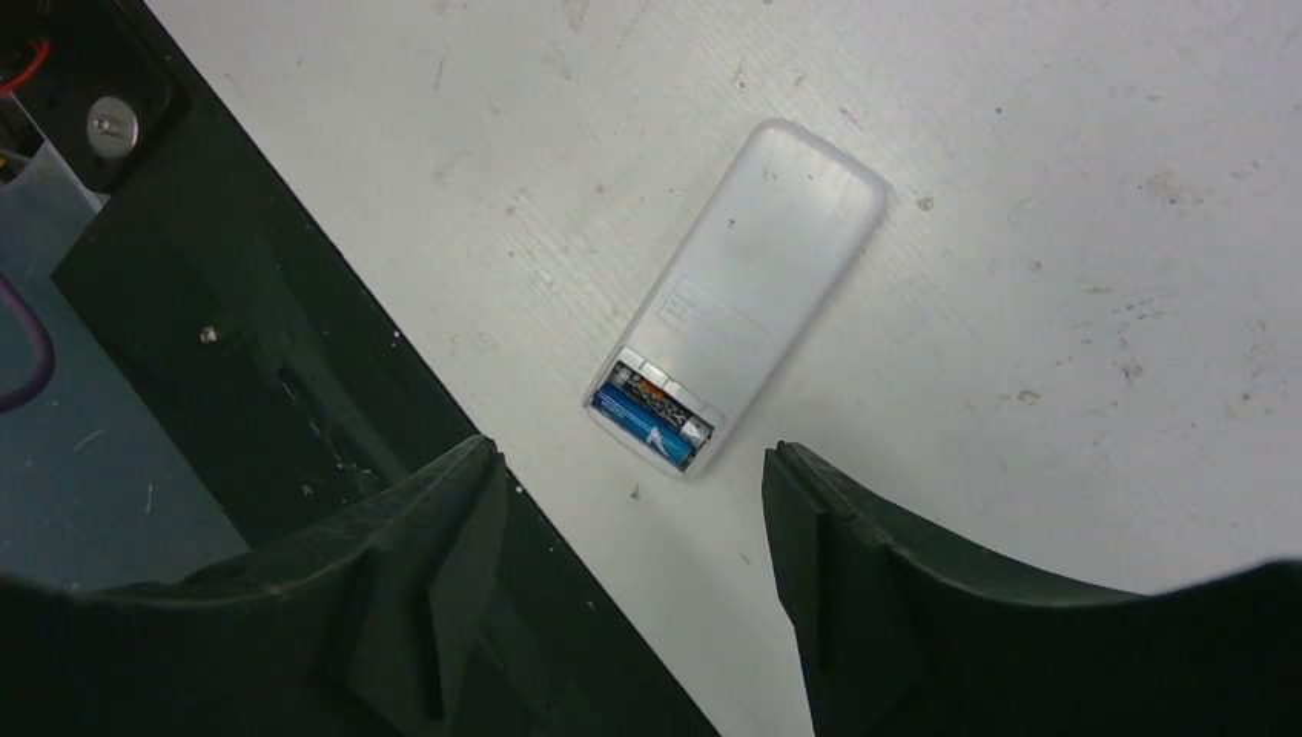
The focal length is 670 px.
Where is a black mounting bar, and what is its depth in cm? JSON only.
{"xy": [292, 383], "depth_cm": 30.7}
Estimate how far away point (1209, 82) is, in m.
0.215
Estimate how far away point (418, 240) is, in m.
0.287
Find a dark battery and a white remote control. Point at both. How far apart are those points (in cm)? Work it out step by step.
Dark battery: at (671, 403), depth: about 25.2 cm
White remote control: at (760, 260), depth: about 23.6 cm
Gap across the image: about 6.0 cm
Depth gap = 25.2 - 23.6 = 1.6 cm
Distance = sqrt(gap across the image^2 + depth gap^2) = sqrt(6.0^2 + 1.6^2) = 6.2 cm
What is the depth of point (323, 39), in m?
0.290
